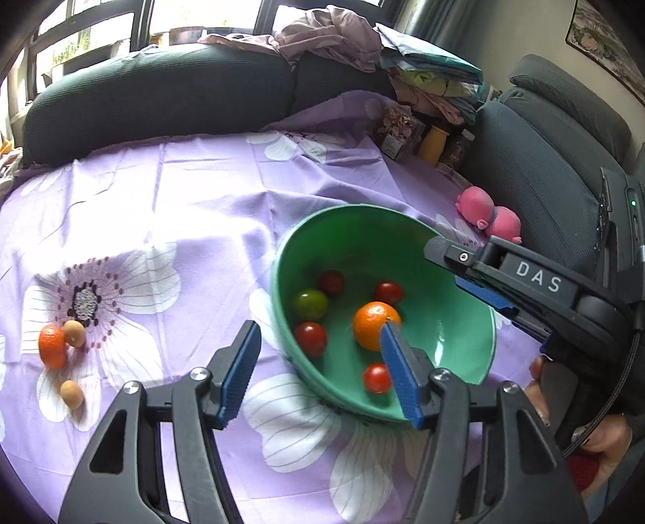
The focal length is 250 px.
**Question:** camera to point [462, 135] distance pls
Answer in cm.
**Answer:** 55.4 centimeters

**Question:** Of the two, point [332, 443] and point [315, 364], which one is farther back?
**Answer:** Point [315, 364]

**Question:** the depth at point [479, 82] in cm?
**Answer:** 43.5 centimeters

**Question:** In this picture, how far from the camera is point [455, 213] in cm?
**Answer:** 49.3 centimeters

**Question:** farther from camera: point [465, 394] or point [304, 319]?
**Answer:** Point [304, 319]

**Question:** Give an estimate of the distance between point [462, 135] and point [304, 319]. Answer in cm.
**Answer:** 67.8 centimeters

**Question:** Next, the distance between point [465, 394] and point [315, 364]. Answer in cm.
**Answer:** 16.0 centimeters

